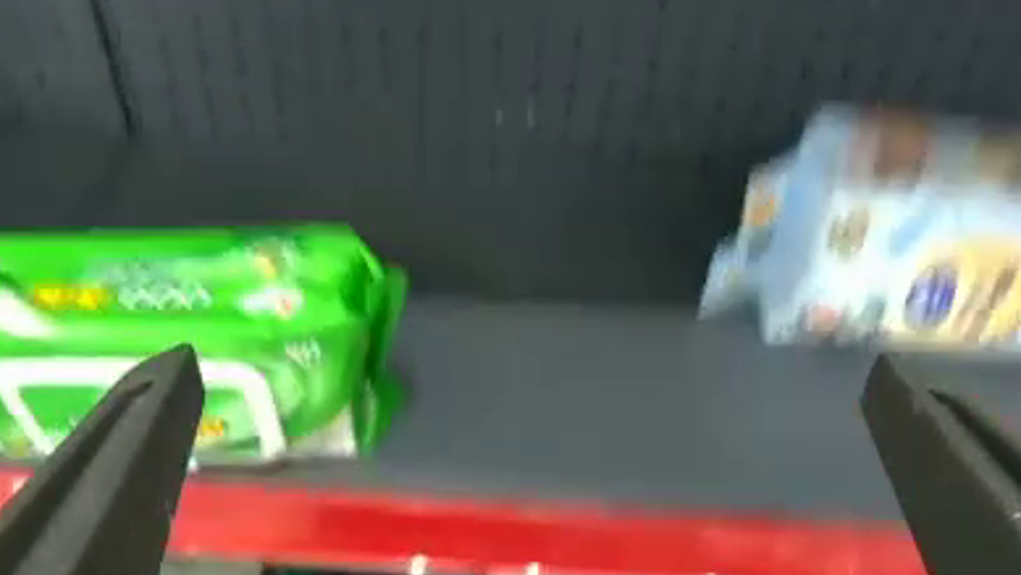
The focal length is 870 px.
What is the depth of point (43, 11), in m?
0.570
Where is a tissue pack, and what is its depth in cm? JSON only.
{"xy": [1001, 232], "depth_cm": 41.2}
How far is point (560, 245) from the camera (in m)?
0.542
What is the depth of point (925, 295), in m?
0.442
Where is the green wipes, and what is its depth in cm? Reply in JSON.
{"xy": [148, 326], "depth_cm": 34.5}
